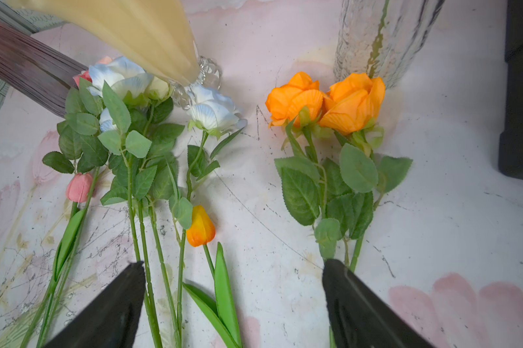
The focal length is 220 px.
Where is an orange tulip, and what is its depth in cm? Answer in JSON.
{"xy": [199, 225], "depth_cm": 26.2}
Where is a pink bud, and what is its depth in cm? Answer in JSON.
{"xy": [78, 186], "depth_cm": 34.0}
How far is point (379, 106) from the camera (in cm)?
22.8
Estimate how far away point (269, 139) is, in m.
0.299
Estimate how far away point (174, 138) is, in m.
0.342
